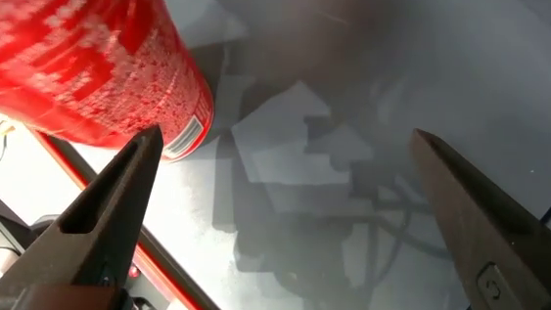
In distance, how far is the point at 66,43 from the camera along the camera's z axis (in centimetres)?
7.4

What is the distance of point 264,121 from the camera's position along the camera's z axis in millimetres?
227

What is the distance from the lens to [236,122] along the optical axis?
23.0 cm

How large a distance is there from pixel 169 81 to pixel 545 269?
0.130 meters

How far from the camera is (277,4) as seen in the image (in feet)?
0.746

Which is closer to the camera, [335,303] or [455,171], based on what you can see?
[455,171]

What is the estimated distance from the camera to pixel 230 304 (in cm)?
21.8

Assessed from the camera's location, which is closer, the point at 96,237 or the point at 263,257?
the point at 96,237

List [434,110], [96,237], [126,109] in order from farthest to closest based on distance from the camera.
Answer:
[434,110] → [126,109] → [96,237]

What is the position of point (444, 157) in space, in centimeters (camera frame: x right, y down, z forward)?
(5.0, 0.1, 9.6)

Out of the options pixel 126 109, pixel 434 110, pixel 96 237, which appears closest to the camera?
pixel 96 237

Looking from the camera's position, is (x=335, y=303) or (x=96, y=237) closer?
(x=96, y=237)

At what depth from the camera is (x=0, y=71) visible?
68 millimetres

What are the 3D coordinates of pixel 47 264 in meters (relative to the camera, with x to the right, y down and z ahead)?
(-0.047, 0.023, 0.065)

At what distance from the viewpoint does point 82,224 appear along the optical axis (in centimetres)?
7.7

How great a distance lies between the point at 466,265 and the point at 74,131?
130 millimetres

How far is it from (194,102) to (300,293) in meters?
0.146

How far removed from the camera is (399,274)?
0.705 ft

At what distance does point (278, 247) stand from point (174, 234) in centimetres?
7.3

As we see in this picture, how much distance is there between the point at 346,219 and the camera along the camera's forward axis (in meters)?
0.220

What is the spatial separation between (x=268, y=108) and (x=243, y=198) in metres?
0.066

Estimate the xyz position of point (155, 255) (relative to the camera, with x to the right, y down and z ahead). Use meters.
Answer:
(-0.076, 0.064, 0.202)
